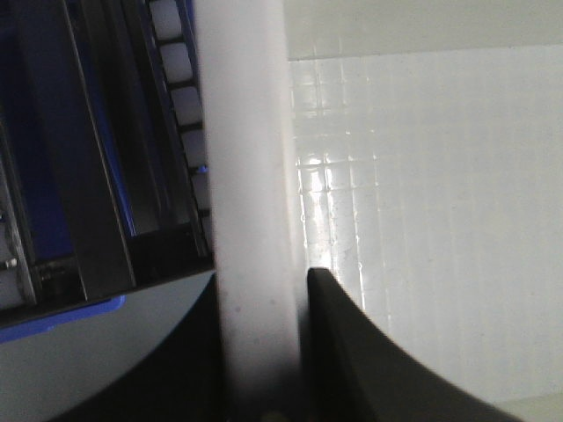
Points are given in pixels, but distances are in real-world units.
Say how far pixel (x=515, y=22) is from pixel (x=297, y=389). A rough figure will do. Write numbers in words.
Two hundred seventy-five millimetres.
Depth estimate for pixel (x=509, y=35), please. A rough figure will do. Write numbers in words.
Two hundred ninety millimetres.
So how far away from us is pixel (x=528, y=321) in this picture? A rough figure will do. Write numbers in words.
Three hundred ten millimetres.
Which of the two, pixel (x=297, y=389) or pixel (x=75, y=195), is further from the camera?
Pixel (x=75, y=195).
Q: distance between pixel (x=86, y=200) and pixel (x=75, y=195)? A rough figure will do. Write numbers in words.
Nine millimetres.
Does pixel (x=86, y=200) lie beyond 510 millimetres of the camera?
No.
